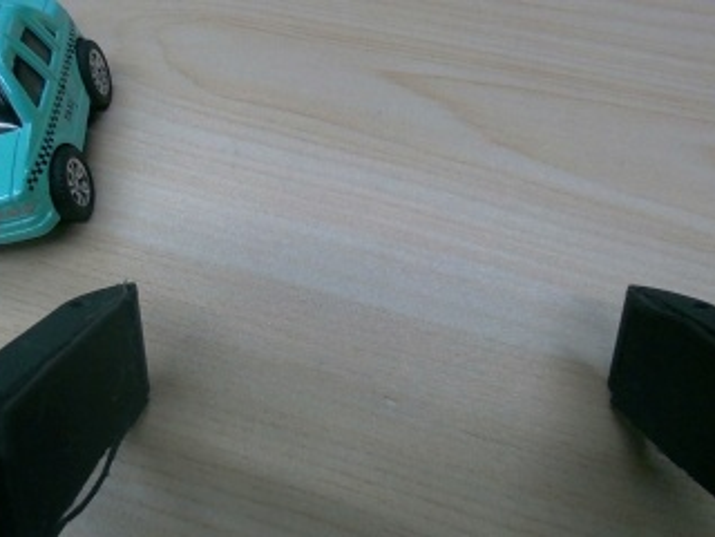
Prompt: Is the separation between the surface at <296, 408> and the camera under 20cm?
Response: Yes.

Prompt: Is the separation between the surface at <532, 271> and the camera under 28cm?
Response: Yes.

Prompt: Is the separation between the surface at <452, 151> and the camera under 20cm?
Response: Yes.

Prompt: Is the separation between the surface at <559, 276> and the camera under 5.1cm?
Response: No.

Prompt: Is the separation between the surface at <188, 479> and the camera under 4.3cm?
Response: No.

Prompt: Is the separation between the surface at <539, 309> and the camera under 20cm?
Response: Yes.

